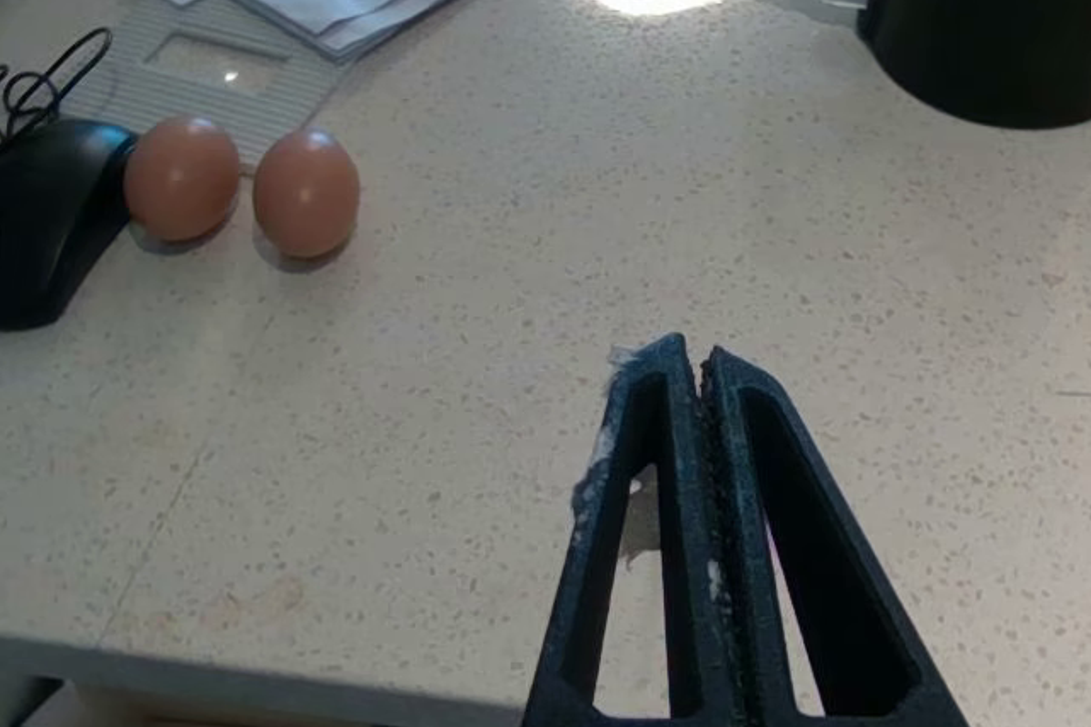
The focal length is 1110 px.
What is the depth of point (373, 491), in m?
0.409
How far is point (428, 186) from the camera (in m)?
0.503
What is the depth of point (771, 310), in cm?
45.5
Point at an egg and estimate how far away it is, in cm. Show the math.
Location: (308, 176)
Edge pixels: (307, 130), (307, 257)
Apparent size = 257 − 130 = 127 px
Real size ≈ 5.5 cm
Distance = focal length × real size / apparent size = 1110 × 5.5 / 127 = 48.1 cm
